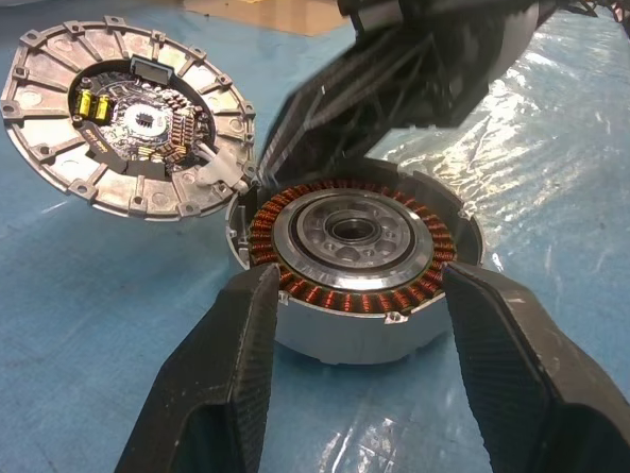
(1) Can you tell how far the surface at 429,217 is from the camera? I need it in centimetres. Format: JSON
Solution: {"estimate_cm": 16.7}
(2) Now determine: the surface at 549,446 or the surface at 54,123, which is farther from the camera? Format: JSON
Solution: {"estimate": "surface at 54,123"}
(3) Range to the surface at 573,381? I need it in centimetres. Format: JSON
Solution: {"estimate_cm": 6.2}
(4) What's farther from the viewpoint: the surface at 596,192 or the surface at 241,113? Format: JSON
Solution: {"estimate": "surface at 596,192"}
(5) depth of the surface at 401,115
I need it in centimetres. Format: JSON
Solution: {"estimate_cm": 14.6}
